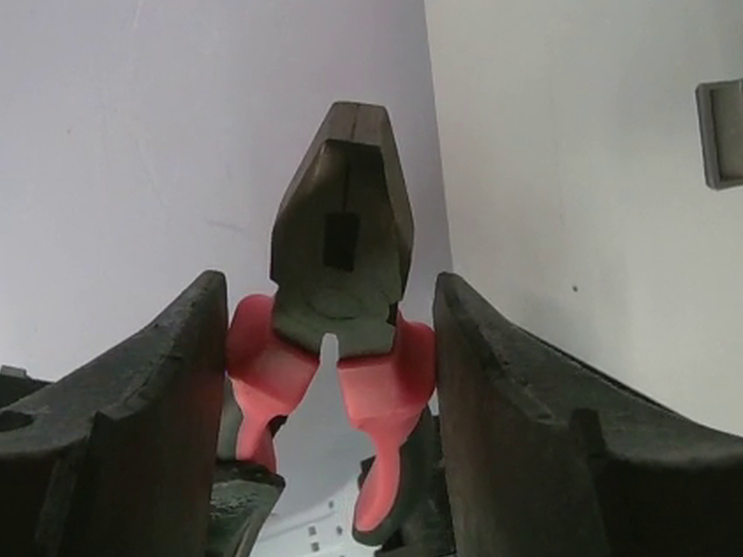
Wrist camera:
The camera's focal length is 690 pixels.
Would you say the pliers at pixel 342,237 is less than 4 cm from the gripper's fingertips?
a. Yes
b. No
a
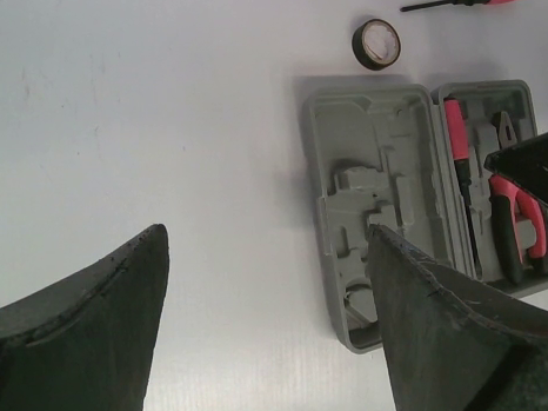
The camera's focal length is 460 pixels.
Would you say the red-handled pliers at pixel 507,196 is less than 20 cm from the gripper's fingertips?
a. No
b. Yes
a
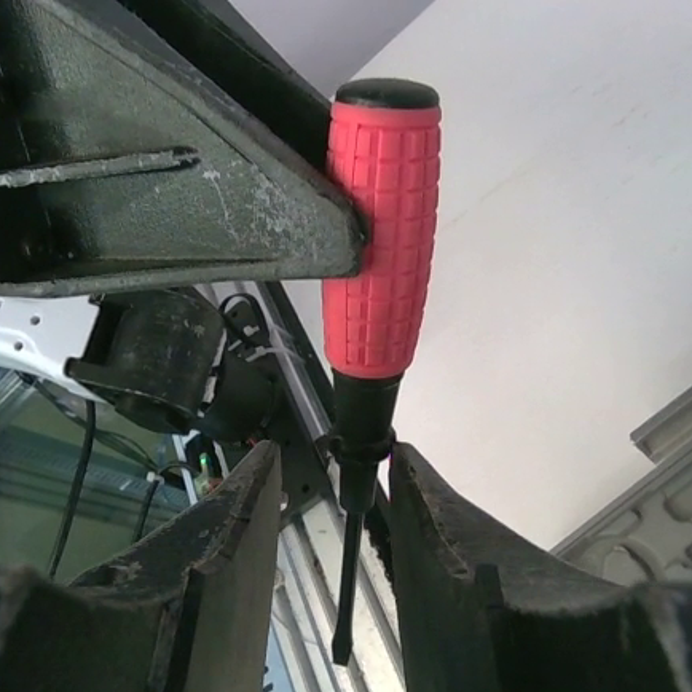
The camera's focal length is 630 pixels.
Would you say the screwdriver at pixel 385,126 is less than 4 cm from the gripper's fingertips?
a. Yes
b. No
b
